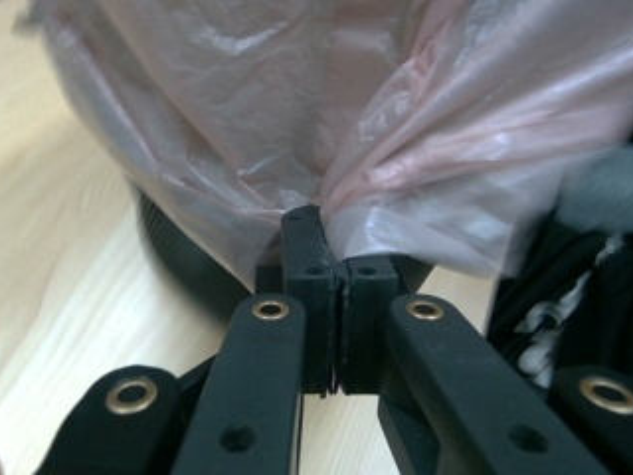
[request] Which one is more distant from the lens: the spot at pixel (x=341, y=258) or the spot at pixel (x=378, y=440)?
[reply] The spot at pixel (x=378, y=440)
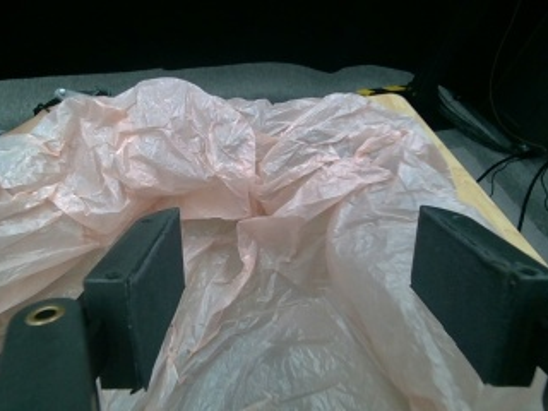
[request] Which one is more distant from the lens: the spot at pixel (x=478, y=88) or the spot at pixel (x=521, y=319)?
[reply] The spot at pixel (x=478, y=88)
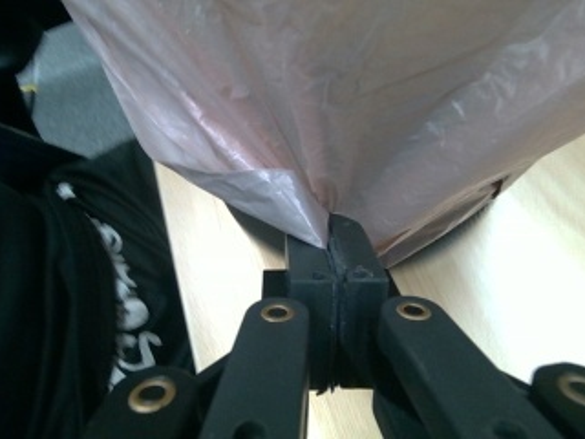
[request] Which one is more distant from the lens: the spot at pixel (x=320, y=308) or the dark printed garment @ (x=33, y=302)?
[reply] The dark printed garment @ (x=33, y=302)
